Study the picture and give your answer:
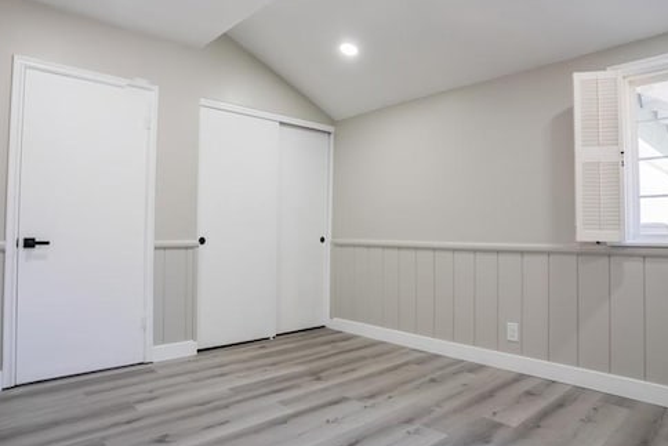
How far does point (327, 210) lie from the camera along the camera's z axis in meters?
4.71

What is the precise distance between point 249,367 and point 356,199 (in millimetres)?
2019

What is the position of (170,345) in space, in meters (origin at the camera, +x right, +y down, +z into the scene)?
(-1.28, 0.96, 3.35)

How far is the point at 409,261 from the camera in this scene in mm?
3982

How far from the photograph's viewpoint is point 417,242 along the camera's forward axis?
3910 mm

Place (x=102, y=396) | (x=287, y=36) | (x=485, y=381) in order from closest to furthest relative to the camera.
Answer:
1. (x=102, y=396)
2. (x=485, y=381)
3. (x=287, y=36)

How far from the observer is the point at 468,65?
133 inches

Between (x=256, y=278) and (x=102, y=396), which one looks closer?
(x=102, y=396)

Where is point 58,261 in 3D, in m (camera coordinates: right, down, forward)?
(-1.83, 0.25, 2.81)

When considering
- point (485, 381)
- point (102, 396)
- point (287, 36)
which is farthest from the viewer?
point (287, 36)

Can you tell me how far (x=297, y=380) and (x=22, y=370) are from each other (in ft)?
5.70

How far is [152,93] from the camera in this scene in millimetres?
3270

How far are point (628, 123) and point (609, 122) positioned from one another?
0.21 meters

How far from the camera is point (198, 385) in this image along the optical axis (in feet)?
9.14

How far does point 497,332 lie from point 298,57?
282 cm

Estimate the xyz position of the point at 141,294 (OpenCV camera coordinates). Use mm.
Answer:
(-1445, 536, 3203)

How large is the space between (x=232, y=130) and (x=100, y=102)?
1.10 meters

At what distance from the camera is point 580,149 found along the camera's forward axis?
285 cm

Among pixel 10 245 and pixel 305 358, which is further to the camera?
pixel 305 358

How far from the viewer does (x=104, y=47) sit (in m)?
3.04

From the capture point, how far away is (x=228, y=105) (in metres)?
3.74

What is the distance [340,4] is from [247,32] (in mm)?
936
